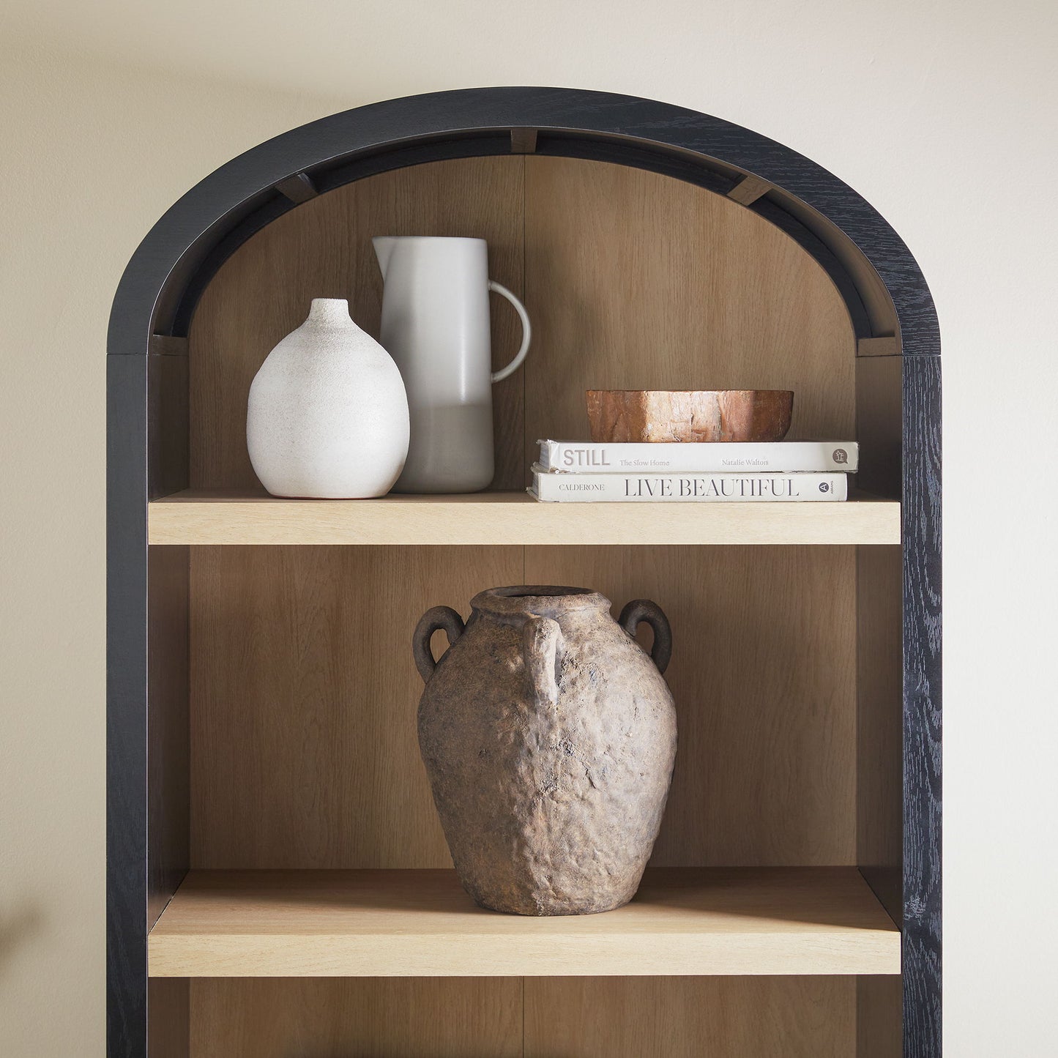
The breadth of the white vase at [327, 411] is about 0.14 m.
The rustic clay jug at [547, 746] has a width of 0.23 m.
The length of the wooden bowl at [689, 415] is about 0.19 m.
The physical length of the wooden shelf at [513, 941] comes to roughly 0.67 m.
